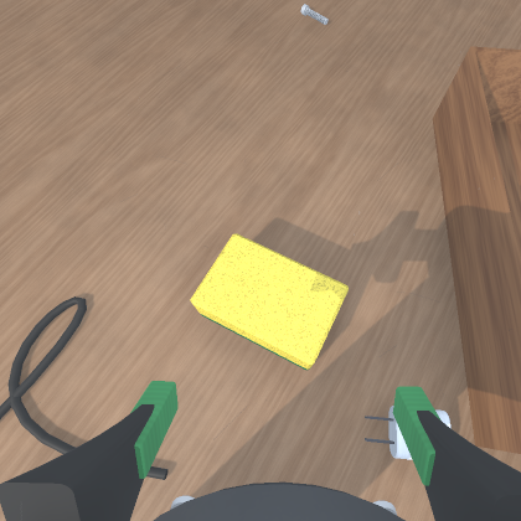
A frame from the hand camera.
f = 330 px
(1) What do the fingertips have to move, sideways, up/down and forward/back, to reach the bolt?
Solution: Right: 2.6 centimetres / up: 23.7 centimetres / forward: 33.0 centimetres
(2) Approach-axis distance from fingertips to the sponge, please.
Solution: Roughly 9.4 centimetres
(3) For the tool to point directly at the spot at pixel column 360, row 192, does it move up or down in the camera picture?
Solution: Up
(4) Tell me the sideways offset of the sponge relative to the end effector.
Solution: Left: 1.0 centimetres
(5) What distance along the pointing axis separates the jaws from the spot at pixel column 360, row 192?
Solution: Roughly 19.0 centimetres
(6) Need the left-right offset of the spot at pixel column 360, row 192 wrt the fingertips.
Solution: Right: 6.1 centimetres
